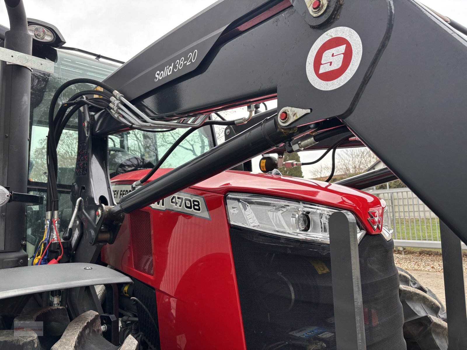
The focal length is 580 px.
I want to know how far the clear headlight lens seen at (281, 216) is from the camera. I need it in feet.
It's roughly 5.6 feet from the lens.

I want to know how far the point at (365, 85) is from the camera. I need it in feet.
It's roughly 4.6 feet from the lens.

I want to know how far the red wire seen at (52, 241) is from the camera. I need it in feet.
It's roughly 7.1 feet from the lens.

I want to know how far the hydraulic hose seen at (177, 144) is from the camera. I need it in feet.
It's roughly 6.5 feet from the lens.

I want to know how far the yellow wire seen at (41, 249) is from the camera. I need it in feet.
It's roughly 7.2 feet from the lens.

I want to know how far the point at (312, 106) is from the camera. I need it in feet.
It's roughly 4.8 feet from the lens.

